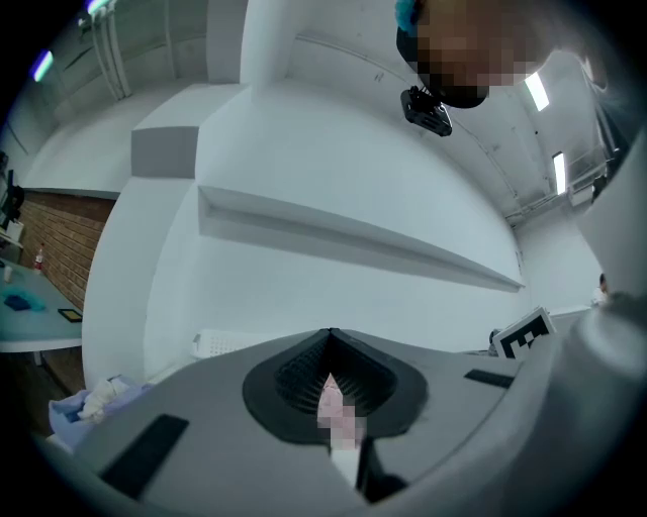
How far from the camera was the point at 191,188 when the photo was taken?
0.428m

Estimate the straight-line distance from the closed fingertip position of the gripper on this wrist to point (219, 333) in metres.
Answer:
0.518

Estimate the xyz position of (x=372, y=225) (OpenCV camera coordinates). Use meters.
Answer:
(0.210, -0.141, 0.662)

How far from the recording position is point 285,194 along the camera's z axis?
22.03 inches

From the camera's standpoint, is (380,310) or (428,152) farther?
(428,152)

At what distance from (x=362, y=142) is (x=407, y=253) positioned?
2.574ft

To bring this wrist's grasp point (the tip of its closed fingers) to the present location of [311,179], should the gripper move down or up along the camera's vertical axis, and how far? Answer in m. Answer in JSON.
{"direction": "up", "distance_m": 0.394}

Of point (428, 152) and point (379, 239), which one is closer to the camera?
point (379, 239)

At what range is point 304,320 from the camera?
2.004 ft

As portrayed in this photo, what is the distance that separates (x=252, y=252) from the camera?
2.022ft

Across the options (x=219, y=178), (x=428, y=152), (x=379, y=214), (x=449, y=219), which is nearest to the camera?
(x=219, y=178)

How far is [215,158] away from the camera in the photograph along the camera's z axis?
507mm

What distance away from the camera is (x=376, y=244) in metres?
0.829

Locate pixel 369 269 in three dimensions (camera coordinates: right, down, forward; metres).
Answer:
(0.230, 0.065, 0.781)

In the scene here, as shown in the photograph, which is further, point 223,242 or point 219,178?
point 223,242

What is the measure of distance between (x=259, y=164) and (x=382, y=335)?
998 millimetres

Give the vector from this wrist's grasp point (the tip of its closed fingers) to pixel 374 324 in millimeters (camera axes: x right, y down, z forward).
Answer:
(236, 286, 595)

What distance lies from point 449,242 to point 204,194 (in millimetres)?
1361

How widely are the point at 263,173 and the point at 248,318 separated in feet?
1.946

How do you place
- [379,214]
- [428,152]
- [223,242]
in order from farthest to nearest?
[428,152], [379,214], [223,242]

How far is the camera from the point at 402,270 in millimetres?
854

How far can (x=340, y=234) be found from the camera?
2.525 feet

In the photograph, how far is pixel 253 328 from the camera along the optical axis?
1.757ft

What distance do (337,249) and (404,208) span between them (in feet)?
1.468

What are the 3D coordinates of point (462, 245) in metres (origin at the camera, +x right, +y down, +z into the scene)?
(1.003, -0.081, 0.898)

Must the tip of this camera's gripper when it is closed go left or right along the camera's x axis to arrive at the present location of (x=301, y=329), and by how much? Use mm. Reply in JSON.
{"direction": "left", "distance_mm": 108}

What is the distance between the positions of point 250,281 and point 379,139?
1266 millimetres
